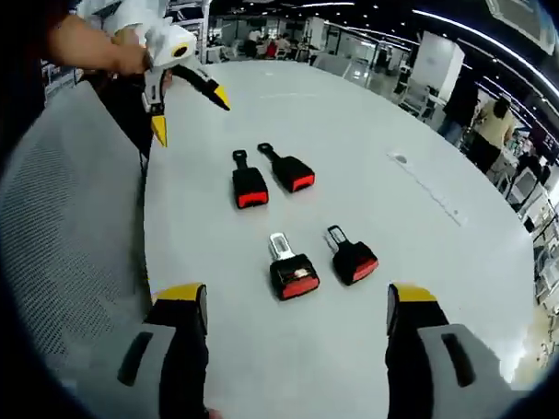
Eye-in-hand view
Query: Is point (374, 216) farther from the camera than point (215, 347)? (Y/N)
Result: Y
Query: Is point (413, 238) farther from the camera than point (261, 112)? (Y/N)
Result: N
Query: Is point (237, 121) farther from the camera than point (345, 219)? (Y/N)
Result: Y
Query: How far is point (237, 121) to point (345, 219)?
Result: around 17.4 inches
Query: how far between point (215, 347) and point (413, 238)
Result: around 15.1 inches
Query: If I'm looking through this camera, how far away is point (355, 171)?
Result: around 17.0 inches
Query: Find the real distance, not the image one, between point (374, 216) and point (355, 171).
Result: around 5.3 inches
